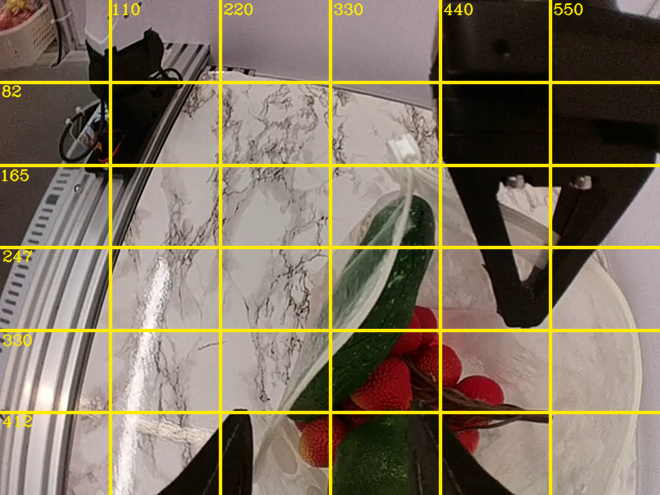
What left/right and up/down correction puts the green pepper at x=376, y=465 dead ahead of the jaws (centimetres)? Right by 2.7 cm, down by 8.2 cm
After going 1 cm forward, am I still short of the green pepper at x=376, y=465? Yes
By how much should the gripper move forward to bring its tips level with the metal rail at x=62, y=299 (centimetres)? 18.5 cm
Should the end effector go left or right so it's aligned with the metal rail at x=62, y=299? Left
